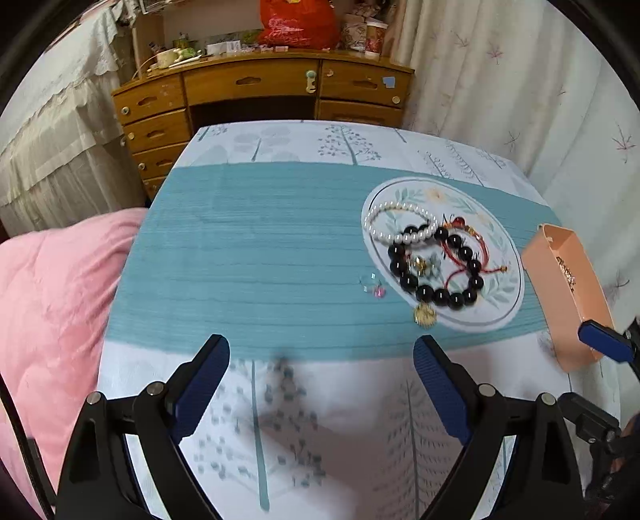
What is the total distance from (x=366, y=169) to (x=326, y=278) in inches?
6.51

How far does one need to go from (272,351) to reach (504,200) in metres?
0.38

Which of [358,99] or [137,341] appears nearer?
[137,341]

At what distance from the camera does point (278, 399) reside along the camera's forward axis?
0.457ft

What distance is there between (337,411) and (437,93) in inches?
33.68

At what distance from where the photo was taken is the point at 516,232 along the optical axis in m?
0.25

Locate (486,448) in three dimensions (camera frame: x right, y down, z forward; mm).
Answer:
(45, 48, 41)

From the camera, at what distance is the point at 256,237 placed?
208 mm

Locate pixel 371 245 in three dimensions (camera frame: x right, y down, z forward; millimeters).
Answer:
(47, -23, 213)

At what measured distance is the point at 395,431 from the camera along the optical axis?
0.427ft

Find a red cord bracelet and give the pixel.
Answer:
(486,255)

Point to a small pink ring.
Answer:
(374, 286)

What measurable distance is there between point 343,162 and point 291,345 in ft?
0.75

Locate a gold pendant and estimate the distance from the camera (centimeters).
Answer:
(425, 315), 17.5 centimeters

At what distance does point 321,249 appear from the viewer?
20.6 centimetres

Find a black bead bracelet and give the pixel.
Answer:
(435, 271)

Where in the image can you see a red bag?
[296, 19]

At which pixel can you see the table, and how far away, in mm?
(240, 248), 201 mm

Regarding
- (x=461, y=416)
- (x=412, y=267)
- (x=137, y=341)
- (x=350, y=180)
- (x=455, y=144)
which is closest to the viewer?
(x=461, y=416)

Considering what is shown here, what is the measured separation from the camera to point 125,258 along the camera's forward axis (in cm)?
34.3

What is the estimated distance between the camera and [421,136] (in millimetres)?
367

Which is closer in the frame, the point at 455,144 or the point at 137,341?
the point at 137,341

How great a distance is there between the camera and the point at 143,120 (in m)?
0.65
